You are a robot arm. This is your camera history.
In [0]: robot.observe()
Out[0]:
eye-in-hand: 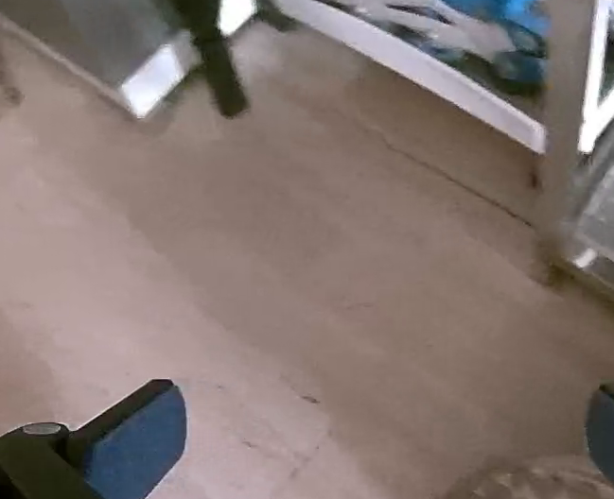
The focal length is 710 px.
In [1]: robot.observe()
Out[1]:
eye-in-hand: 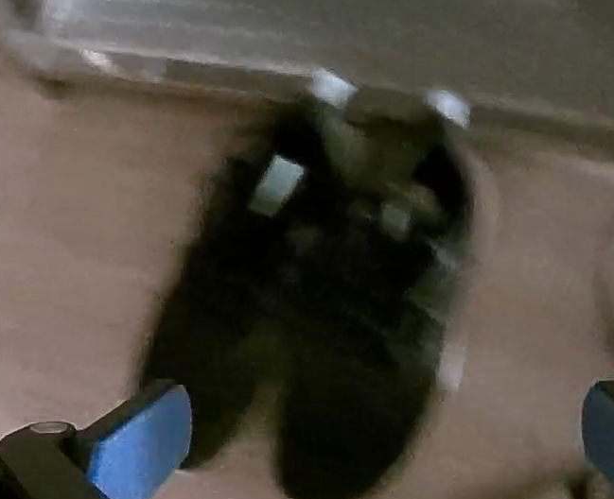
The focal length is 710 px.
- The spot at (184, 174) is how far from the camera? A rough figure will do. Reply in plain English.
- Estimated at 50 centimeters.
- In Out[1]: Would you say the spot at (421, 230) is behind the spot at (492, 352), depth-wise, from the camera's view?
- no
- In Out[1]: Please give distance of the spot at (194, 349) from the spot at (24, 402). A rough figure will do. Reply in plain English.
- About 16 centimeters.
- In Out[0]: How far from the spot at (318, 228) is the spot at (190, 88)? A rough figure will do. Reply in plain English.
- Approximately 23 centimeters.
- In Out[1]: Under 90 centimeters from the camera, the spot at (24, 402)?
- yes
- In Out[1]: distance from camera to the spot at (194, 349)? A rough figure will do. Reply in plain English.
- Depth: 40 centimeters.
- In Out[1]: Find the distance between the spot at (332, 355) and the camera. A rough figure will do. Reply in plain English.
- 39 centimeters, roughly.
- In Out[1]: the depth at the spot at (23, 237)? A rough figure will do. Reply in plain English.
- It's roughly 50 centimeters from the lens.
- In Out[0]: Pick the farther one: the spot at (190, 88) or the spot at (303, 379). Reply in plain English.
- the spot at (190, 88)
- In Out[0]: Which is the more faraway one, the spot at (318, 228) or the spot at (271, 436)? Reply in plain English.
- the spot at (318, 228)
